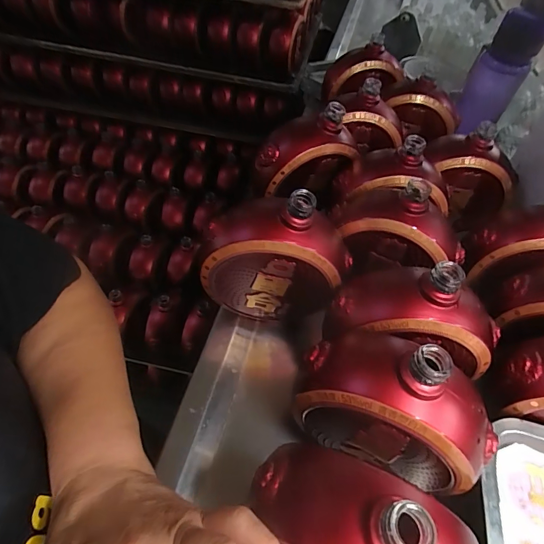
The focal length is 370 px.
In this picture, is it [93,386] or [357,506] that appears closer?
[357,506]

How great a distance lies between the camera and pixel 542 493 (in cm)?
28.3

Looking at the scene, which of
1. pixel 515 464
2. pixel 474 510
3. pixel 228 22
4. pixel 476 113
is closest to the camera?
pixel 474 510

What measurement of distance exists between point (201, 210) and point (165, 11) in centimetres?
47.8

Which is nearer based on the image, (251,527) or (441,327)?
(251,527)

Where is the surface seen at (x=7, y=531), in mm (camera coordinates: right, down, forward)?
(-141, 138, 207)

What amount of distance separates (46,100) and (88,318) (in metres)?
1.13

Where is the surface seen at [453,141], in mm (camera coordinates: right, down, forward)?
(227, -164, 457)

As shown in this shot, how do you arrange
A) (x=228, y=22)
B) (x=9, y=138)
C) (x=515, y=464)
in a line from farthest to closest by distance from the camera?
1. (x=9, y=138)
2. (x=228, y=22)
3. (x=515, y=464)

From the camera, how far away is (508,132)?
1.860ft

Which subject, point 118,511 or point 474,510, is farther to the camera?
point 474,510

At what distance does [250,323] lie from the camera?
410 mm

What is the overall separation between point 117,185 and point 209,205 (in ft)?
0.84

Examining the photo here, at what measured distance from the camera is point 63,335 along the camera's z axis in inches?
11.44

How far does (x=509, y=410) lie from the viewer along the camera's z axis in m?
0.30

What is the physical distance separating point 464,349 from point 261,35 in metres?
0.84

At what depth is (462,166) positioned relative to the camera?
43.8 cm

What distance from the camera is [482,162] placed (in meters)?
0.43

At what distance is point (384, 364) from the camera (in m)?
0.26

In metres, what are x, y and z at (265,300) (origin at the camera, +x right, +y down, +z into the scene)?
(-0.006, 0.027, 0.366)

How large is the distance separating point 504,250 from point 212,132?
896 millimetres

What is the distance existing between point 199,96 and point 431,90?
0.71m

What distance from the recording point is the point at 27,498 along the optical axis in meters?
0.22
